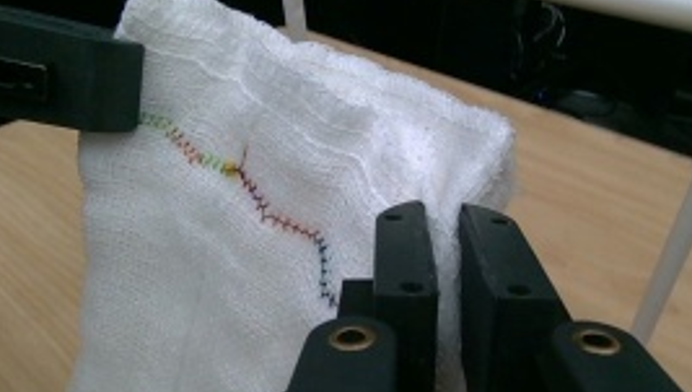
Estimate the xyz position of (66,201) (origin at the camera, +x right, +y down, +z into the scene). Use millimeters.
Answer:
(-193, 4, 409)

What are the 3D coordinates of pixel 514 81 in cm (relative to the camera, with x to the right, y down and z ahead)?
(52.2, -35.1, 172.3)

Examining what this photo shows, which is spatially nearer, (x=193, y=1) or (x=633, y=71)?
(x=193, y=1)

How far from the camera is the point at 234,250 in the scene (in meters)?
0.146

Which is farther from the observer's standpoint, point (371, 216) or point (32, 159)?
point (32, 159)

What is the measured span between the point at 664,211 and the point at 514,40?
1427mm

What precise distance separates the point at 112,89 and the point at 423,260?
101 mm

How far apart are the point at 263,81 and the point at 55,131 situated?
40.0 centimetres

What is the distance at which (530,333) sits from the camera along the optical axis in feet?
0.232

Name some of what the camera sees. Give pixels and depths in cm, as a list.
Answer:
- towel [239,273]: 14.4 cm

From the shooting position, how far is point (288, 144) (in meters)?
0.149

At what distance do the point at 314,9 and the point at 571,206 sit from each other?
1245 mm

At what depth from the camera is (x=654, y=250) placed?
1.117 feet

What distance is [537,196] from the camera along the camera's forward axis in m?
0.392

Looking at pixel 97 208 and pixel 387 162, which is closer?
pixel 387 162

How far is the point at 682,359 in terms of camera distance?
271 millimetres

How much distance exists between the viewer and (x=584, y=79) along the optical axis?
76.41 inches

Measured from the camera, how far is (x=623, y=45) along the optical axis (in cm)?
165.6
